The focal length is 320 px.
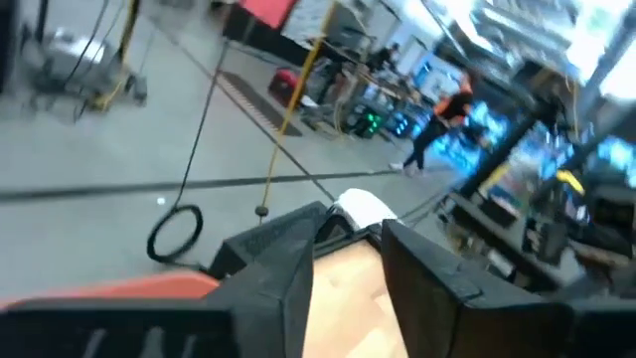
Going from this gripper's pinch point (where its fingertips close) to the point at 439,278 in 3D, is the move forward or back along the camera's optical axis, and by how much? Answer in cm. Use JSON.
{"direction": "back", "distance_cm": 4.3}

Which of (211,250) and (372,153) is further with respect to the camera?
(372,153)

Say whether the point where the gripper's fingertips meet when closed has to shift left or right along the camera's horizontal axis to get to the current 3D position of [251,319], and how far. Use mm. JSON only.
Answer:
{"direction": "left", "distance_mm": 19}

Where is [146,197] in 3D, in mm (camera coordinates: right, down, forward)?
(-928, 81, 1707)

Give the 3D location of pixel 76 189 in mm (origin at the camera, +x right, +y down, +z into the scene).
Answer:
(-1163, 34, 1513)

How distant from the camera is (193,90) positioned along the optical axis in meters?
3.16

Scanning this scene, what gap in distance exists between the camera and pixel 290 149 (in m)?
3.25

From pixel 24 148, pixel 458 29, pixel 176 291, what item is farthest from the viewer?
pixel 458 29

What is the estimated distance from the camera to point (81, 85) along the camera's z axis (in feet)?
6.96

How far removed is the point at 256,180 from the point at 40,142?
4.132 ft

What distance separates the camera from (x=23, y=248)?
3.864ft

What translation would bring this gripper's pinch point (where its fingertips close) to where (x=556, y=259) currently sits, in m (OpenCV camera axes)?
(0.284, 0.077, 0.287)

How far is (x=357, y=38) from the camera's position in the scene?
4.22 meters

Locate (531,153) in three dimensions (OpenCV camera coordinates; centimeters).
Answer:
(75.9, -10.3, 115.0)

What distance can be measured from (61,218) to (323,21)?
375.2 cm

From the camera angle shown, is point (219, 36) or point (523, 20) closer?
point (523, 20)

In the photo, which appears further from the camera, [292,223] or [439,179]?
[439,179]

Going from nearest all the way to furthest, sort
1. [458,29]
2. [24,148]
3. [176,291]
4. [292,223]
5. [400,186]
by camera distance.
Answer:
[176,291], [292,223], [24,148], [400,186], [458,29]

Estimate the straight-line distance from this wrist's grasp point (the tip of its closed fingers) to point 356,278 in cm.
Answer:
56.0

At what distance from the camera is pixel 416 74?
523.5 cm

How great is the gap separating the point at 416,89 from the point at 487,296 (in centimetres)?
572.7

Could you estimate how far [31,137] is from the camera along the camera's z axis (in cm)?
162.1

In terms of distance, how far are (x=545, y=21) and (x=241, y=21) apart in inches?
176.86

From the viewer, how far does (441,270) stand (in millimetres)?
69

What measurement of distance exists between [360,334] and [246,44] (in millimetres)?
5909

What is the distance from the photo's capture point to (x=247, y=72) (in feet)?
15.29

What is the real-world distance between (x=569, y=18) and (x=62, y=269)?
5.41m
